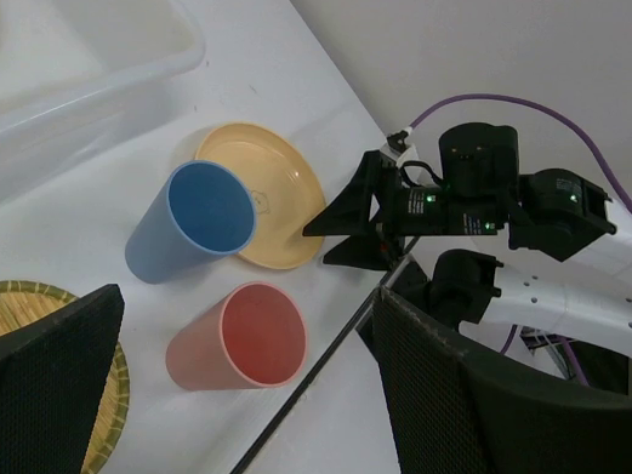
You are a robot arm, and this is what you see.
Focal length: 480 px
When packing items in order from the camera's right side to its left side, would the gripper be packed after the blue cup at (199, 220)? No
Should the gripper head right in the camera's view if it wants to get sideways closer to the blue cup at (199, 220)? No
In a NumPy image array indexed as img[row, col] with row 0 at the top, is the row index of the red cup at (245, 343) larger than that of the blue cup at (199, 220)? Yes
